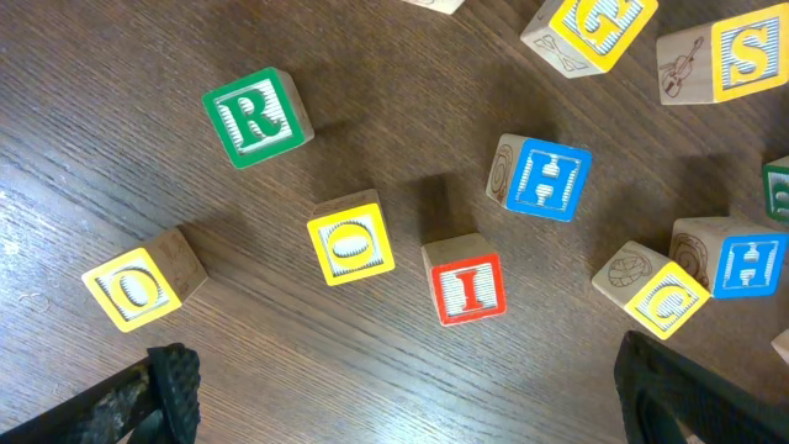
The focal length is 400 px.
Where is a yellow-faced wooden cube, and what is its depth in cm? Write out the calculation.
Pixel: (347, 226)
Opposite edges: (314, 248), (384, 228)
Apparent span = √((384 − 314)² + (248 − 228)²) = 73 px
Real span ≈ 3.0 cm
Distance = focal length × real span ÷ apparent span = 400 × 3.0 ÷ 73 = 16.4 cm
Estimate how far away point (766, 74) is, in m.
0.156
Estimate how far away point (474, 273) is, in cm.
17.2
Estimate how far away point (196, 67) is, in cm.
17.3
